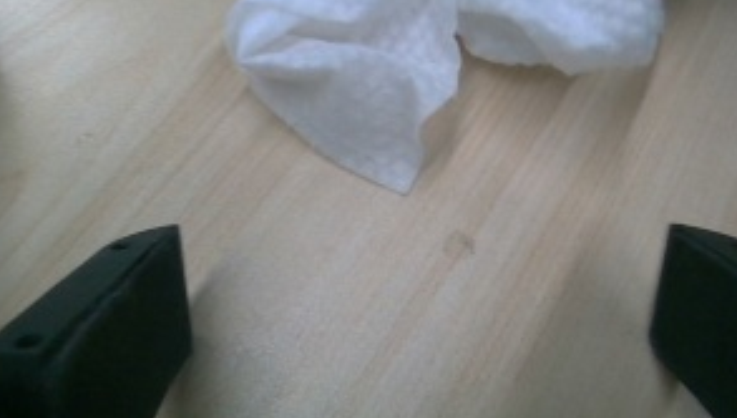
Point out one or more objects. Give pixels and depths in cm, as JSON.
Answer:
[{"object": "wipe", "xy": [398, 39], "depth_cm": 11.9}]

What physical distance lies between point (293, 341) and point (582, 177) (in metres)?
0.070

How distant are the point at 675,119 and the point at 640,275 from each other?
1.69 inches

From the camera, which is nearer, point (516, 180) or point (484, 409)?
point (484, 409)

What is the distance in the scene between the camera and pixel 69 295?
0.062m

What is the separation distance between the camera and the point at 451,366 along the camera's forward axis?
9.9cm

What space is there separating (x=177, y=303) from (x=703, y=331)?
0.255ft

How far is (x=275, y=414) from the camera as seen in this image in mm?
94

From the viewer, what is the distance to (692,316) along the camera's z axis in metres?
0.082

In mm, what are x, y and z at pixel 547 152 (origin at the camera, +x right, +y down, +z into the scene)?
(40, -13, 122)

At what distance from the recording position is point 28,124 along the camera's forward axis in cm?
12.4

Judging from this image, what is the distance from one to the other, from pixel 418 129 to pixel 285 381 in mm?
58

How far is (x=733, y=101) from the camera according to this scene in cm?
13.0

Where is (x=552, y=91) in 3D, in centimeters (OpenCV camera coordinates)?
(4.4, -2.8, 13.1)

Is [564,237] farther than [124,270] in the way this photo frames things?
Yes

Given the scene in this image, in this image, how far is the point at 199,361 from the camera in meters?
0.098

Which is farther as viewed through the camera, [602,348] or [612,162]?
[612,162]

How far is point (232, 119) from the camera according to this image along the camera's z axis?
125 millimetres
